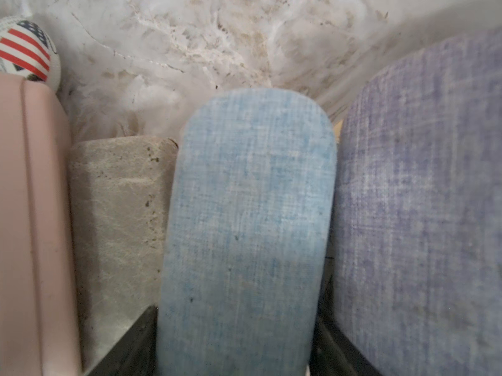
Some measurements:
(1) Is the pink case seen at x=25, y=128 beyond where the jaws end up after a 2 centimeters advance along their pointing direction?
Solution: yes
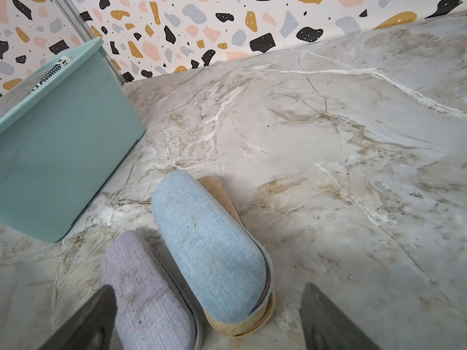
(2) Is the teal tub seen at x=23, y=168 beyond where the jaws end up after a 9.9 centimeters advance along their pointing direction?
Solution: yes
